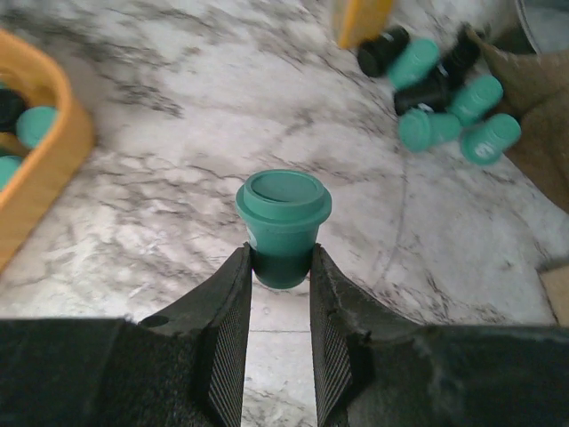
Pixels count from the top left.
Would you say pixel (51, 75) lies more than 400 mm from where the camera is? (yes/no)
No
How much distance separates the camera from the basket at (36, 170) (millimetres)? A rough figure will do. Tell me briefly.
Close to 245 mm.
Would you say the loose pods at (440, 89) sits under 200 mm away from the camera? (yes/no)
No
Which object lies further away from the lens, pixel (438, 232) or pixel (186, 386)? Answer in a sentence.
I'd go with pixel (438, 232).
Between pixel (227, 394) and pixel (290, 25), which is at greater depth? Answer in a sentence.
That would be pixel (290, 25).
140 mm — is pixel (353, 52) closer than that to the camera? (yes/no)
No
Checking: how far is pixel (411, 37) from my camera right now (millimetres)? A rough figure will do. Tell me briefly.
About 343 mm.
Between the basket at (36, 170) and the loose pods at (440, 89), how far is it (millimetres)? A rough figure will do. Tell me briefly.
323 mm or so.
